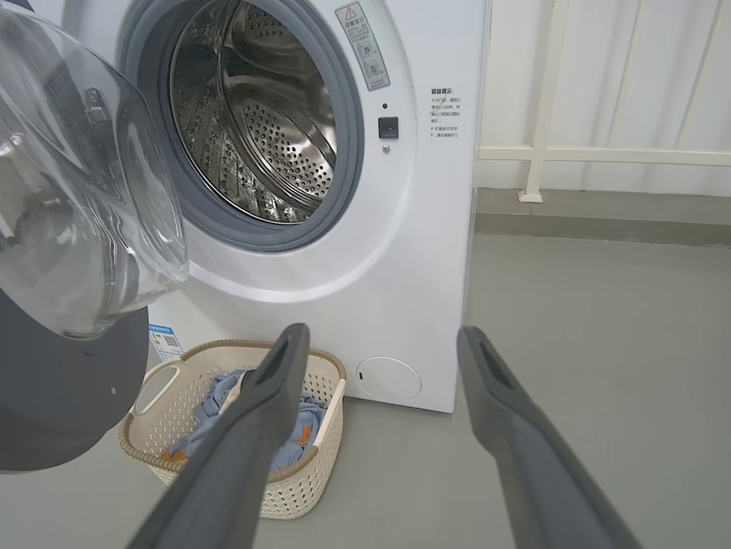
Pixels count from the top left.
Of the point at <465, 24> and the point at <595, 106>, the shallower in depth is the point at <465, 24>.
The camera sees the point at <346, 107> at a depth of 40 centimeters.
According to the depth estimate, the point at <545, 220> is 112 centimeters from the camera.
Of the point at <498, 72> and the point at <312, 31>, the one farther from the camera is the point at <498, 72>.
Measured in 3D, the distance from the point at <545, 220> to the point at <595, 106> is 34 centimeters.
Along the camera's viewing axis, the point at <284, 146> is 77 centimeters out.
